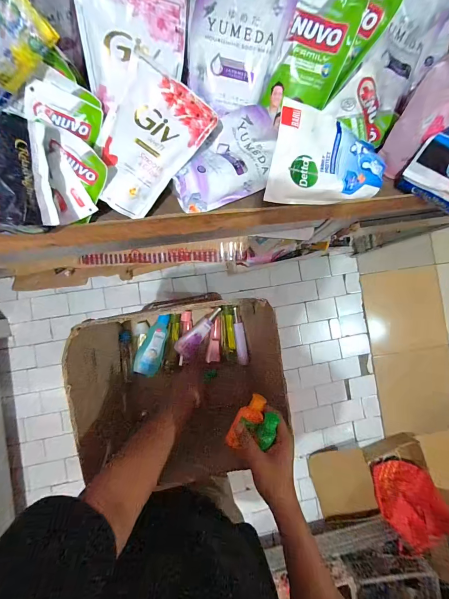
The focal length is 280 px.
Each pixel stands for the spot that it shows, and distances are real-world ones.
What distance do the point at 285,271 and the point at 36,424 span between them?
49.04 inches

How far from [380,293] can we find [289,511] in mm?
1844

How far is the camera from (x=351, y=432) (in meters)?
1.264

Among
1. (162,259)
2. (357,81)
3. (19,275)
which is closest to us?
(357,81)

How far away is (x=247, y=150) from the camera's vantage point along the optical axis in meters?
0.469

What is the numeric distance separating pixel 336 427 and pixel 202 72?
1.359m

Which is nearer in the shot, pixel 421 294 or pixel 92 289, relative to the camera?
pixel 92 289

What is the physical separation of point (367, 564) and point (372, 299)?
1456mm

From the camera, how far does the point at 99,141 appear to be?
414mm

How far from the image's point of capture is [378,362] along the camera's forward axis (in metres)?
1.947

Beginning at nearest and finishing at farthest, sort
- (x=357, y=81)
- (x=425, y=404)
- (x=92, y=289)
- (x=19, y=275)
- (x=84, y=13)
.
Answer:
(x=84, y=13) < (x=357, y=81) < (x=19, y=275) < (x=92, y=289) < (x=425, y=404)

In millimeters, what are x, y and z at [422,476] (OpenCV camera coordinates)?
(838, 749, 1190)

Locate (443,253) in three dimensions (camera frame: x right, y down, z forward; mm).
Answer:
(1251, -262, 1609)

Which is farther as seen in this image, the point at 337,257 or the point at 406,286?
the point at 406,286

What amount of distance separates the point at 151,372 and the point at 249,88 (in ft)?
2.048

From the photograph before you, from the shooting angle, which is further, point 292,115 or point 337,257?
point 337,257

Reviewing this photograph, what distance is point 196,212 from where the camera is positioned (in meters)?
0.462

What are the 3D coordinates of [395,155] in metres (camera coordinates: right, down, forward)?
(0.292, -0.245, 0.480)

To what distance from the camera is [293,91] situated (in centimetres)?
44.1

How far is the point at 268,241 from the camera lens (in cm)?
90.4

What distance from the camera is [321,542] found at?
1172mm

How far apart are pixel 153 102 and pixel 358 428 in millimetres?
1409

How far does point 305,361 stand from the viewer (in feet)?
4.233
